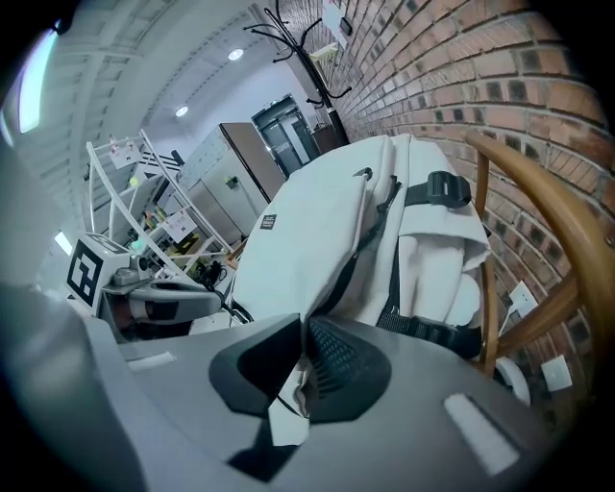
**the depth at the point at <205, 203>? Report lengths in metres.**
2.385 m

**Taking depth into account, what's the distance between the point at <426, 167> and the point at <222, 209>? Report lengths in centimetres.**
291.3 cm

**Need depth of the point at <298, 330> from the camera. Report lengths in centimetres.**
9.4 cm

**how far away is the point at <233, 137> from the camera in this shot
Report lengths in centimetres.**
175.9 cm

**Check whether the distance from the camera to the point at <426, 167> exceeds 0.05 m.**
Yes

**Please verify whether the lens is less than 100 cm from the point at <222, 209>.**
No

